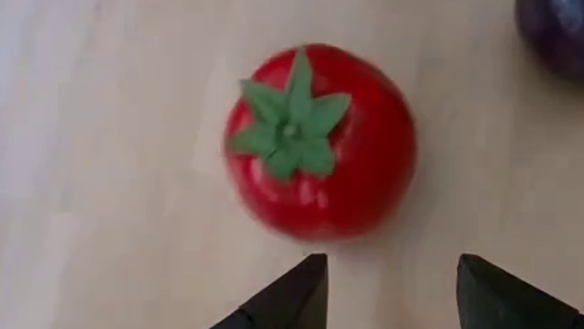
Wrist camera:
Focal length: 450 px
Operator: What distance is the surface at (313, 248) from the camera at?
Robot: 188 millimetres
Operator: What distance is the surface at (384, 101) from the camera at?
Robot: 136 millimetres
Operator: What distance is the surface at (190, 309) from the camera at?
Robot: 191 millimetres
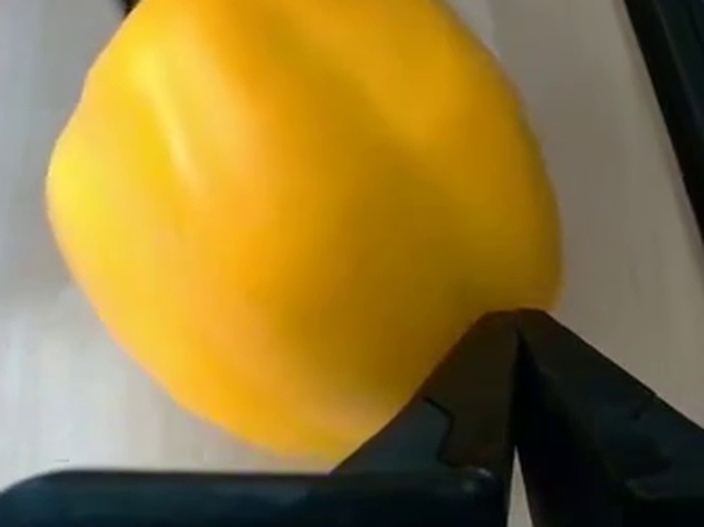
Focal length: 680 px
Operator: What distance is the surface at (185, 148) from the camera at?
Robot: 93 millimetres
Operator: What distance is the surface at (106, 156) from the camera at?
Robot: 100 millimetres
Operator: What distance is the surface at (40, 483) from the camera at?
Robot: 39 millimetres
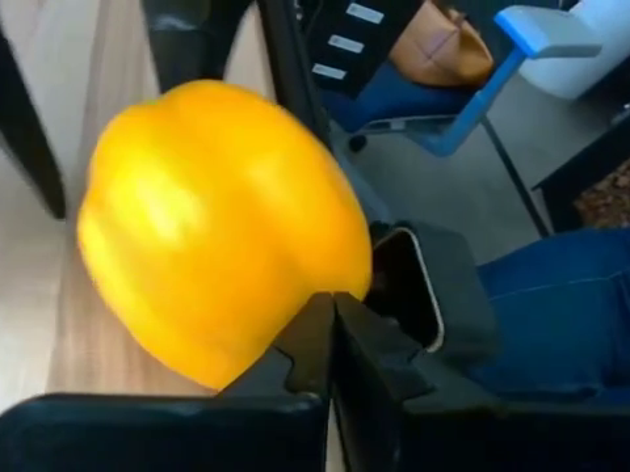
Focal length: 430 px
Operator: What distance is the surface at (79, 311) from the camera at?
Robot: 126 millimetres
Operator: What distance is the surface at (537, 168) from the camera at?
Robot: 2251 millimetres
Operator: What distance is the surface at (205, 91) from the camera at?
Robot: 109 millimetres
